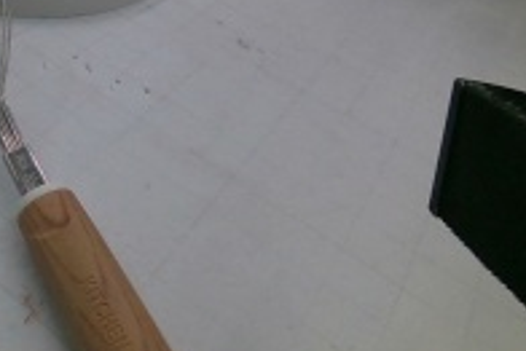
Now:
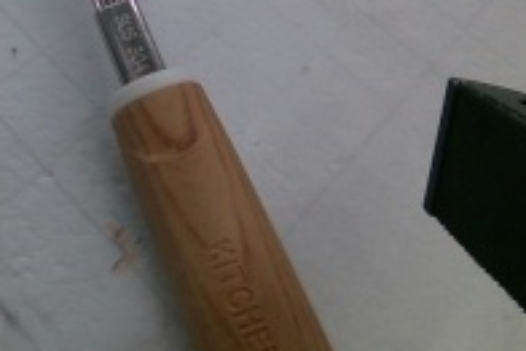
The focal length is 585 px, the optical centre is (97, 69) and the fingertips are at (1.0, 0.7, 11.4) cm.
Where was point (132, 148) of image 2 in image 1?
[31, 233]
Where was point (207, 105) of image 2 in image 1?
[76, 202]
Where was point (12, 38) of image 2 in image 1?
out of view
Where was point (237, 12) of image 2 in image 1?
[100, 153]
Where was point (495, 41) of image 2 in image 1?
[273, 158]
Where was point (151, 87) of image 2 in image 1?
[39, 194]
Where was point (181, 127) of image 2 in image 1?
[59, 214]
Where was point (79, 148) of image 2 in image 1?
out of view
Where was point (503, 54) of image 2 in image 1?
[279, 165]
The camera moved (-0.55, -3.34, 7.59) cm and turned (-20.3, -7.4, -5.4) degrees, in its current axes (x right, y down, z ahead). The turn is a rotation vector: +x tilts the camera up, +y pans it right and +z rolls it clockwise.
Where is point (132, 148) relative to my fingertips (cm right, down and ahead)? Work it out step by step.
In image 1: (31, 233)
Lens distortion: small
Corrected for the turn = (31, 233) rotated by (20.3, 7.4, 5.4) degrees = (104, 18)
Parallax in y = 18 - 148 = -130 px
Pixels from centre = 18 - 69 = -51 px
Depth = (focal length * move down - pixels from centre * move ahead) / parallax = (585 * (-3.34) - (-51) * 7.59) / (-130) = (-1953.9 - (-387.09)) / (-130) = -1566.81 / (-130) = 12.1 cm
Right of the camera = (x - centre x) * depth / focal length = (132 - 97) * 12.1 / 585 = 0.7 cm
Down from the camera = (y - centre y) * depth / focal length = (148 - 69) * 12.1 / 585 = 1.6 cm
From the fingertips = (right, down, depth) - fingertips = (0.7, 1.6, 12.1) - (1.0, 0.7, 11.4) = (-0.3, 0.9, 0.7) cm
Between the fingers? maybe
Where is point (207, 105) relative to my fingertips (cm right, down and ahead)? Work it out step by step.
In image 1: (76, 202)
Lens distortion: small
Corrected for the turn = (76, 202) rotated by (20.3, 7.4, 5.4) degrees = (150, -7)
Parallax in y = -7 - 105 = -112 px
Pixels from centre = -7 - 69 = -76 px
Depth = (focal length * move down - pixels from centre * move ahead) / parallax = (585 * (-3.34) - (-76) * 7.59) / (-112) = (-1953.9 - (-576.84)) / (-112) = -1377.06 / (-112) = 12.3 cm
Right of the camera = (x - centre x) * depth / focal length = (207 - 97) * 12.3 / 585 = 2.3 cm
Down from the camera = (y - centre y) * depth / focal length = (105 - 69) * 12.3 / 585 = 0.8 cm
From the fingertips = (right, down, depth) - fingertips = (2.3, 0.8, 12.3) - (1.0, 0.7, 11.4) = (1.3, 0.1, 0.9) cm
Between the fingers? maybe
